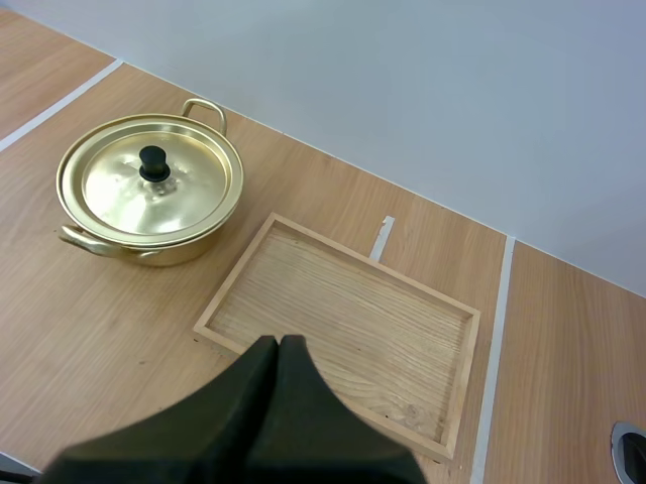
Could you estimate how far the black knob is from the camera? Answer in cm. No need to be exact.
Looks like 36 cm.

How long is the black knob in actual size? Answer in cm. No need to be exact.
I'd put the black knob at 3 cm.

